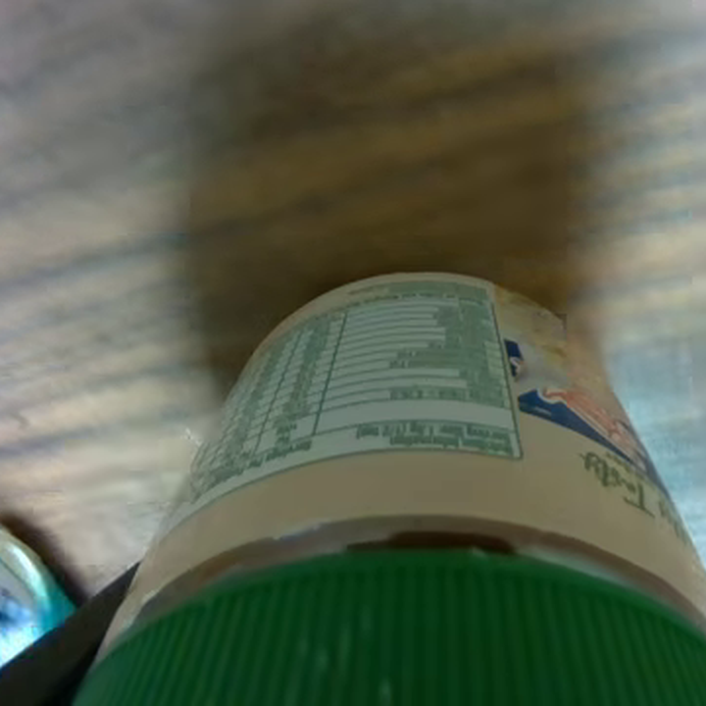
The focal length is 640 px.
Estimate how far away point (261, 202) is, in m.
0.10
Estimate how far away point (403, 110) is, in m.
0.09
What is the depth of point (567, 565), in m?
0.05
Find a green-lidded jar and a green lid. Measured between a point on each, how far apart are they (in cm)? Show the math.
Green-lidded jar: at (422, 550), depth ≈ 5.2 cm
Green lid: at (422, 628), depth ≈ 4.7 cm
Difference across the image ≈ 0.4 cm
Depth difference = 5.2 - 4.7 = 0.5 cm
Straight-line distance = √(difference across the image² + depth difference²) = √(0.4² + 0.5²) = 0.6 cm
